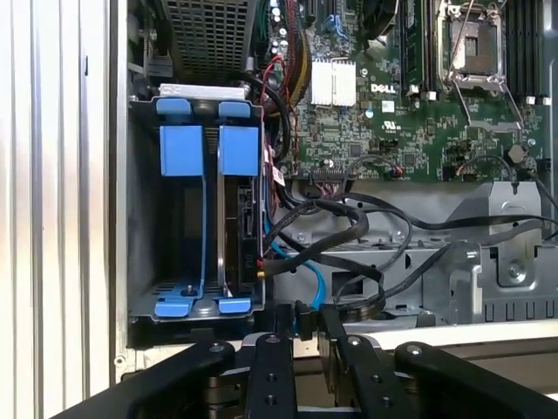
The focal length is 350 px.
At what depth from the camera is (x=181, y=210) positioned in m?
0.32

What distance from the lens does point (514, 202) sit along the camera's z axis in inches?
10.87

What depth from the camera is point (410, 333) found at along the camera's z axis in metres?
0.18

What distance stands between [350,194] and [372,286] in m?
0.11

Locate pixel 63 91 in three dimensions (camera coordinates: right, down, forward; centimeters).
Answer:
(-19.6, -11.2, 31.2)

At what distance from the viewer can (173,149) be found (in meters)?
0.18

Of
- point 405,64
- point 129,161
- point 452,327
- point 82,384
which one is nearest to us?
point 129,161

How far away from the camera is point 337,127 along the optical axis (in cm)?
33.6

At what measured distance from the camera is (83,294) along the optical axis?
0.31 metres

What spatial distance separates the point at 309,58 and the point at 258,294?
7.26 inches

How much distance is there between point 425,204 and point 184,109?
281 mm

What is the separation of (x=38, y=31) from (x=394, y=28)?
33.7cm

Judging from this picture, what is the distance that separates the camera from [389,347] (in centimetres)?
18.0

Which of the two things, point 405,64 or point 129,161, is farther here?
point 405,64

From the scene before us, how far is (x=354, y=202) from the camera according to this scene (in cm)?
34.7

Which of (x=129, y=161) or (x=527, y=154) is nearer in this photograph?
(x=129, y=161)

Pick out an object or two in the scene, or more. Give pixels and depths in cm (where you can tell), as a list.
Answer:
- disk [246, 219]: 18.7 cm
- tangled black cables [349, 227]

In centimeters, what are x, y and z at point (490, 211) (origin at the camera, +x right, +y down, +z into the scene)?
(16.9, -0.2, 27.3)
